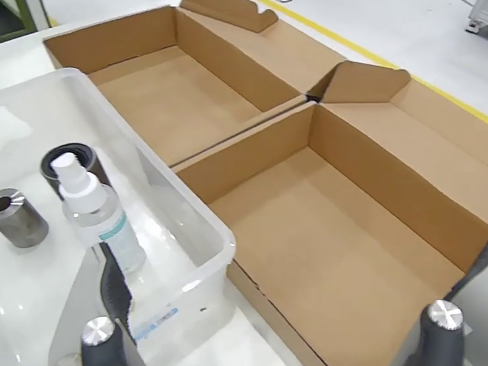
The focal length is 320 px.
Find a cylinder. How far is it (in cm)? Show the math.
Position in the image: (16, 215)
Edge pixels: (1, 232), (30, 204)
Size in pixels = √((30 − 1)² + (232 − 204)²) = 40 px
Real size ≈ 3.7 cm
Depth = focal length × real size / size in pixels = 320 × 3.7 / 40 = 29.6 cm
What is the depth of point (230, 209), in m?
0.370
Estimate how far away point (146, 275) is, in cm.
31.6
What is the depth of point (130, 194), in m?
0.371
